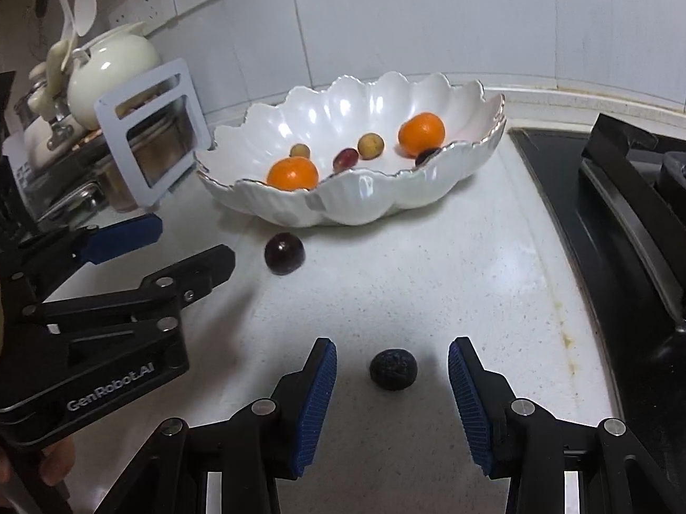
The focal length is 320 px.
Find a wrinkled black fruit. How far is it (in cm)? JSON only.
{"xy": [393, 368], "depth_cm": 14.6}
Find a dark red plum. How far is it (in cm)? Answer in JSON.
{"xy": [284, 253], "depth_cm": 20.8}
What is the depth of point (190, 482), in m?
0.050
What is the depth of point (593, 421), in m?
0.119
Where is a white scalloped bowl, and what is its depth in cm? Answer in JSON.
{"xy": [367, 202], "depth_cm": 19.0}
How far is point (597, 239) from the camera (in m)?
0.202
